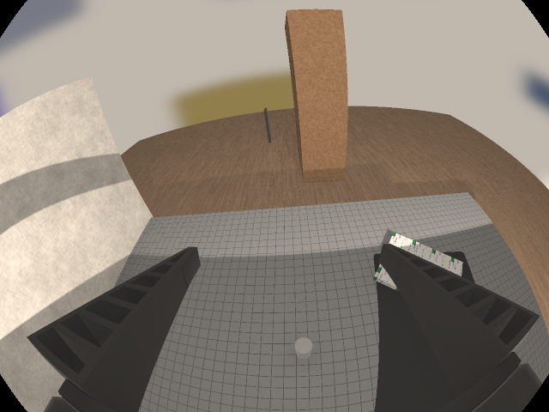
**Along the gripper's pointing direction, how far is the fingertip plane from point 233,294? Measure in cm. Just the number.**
22.6

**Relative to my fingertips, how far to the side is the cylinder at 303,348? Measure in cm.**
right 3.0

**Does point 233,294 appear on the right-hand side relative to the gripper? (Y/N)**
N

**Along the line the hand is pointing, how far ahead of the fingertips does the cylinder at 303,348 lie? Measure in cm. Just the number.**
7.3

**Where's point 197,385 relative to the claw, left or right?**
left

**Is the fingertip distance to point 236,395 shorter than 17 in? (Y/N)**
Y

